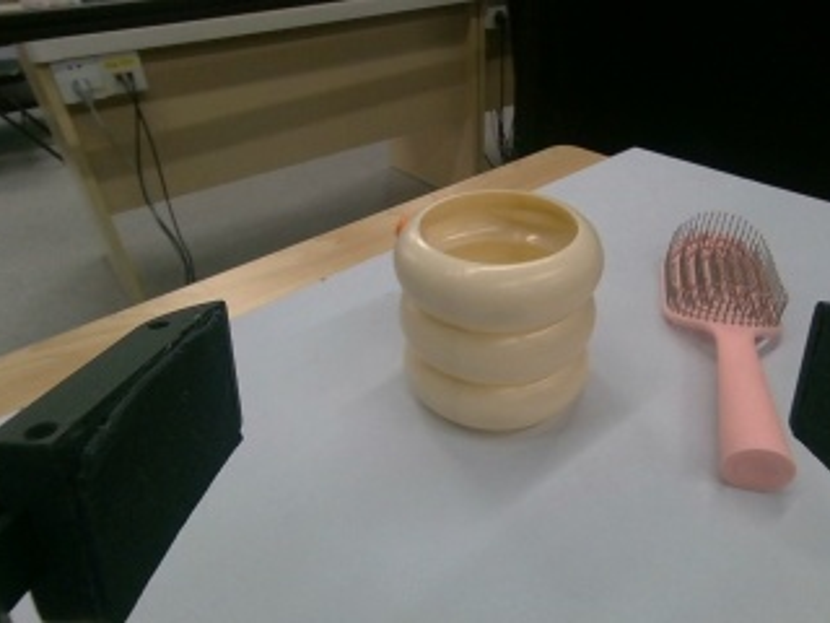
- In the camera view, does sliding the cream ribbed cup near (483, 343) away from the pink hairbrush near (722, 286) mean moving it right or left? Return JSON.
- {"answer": "left"}
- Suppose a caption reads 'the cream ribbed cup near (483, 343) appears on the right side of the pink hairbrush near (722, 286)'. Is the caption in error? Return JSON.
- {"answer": "yes"}
